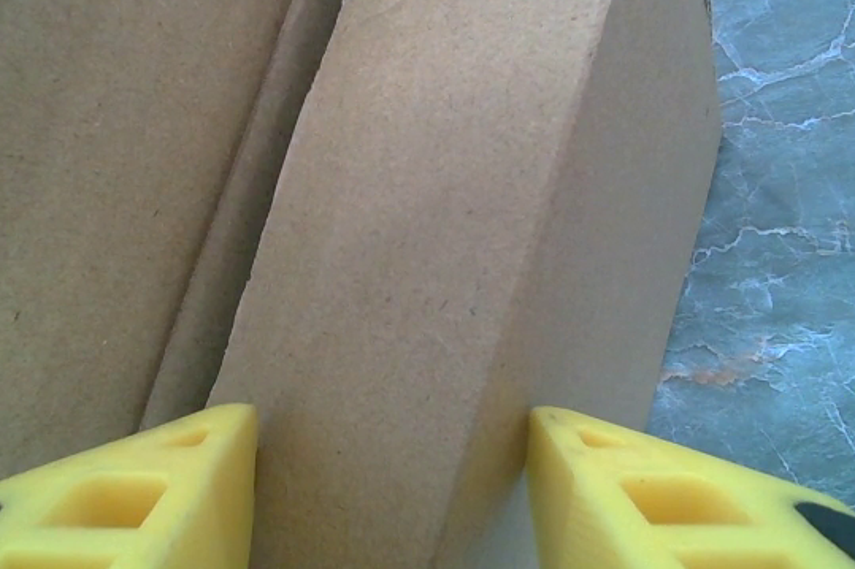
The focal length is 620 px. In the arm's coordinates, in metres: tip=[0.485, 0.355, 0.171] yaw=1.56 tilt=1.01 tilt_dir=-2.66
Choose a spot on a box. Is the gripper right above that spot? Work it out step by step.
Box: pixel (481, 113)
Going straight down, the gripper lands at: (395, 435)
Offset right in the image ≈ 0.026 m
Offset up in the image ≈ 0.039 m
Image right, in the arm's axes = (cos(yaw), sin(yaw)) = (cos(1.56), sin(1.56)) = (0.011, 1.000)
Image up, in the arm's axes = (-sin(yaw), cos(yaw)) = (-1.000, 0.011)
Move = offset right * image right + offset up * image up = 0.026 * (0.011, 1.000) + 0.039 * (-1.000, 0.011) = (-0.039, 0.026) m
New position = tip + move = (0.485, 0.355) + (-0.039, 0.026) = (0.446, 0.381) m
Distance to move = sqrt((-0.039)^2 + 0.026^2) = 0.047 m
Lined up (within 0.02 m)? 0.047 >= 0.02, so no
